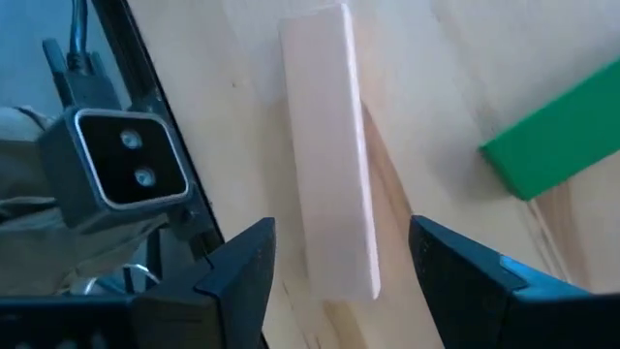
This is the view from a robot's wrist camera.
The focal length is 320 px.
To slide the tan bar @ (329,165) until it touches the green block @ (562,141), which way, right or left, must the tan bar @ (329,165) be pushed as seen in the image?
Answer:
right
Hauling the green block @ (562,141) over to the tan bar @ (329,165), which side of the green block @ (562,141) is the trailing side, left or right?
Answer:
right
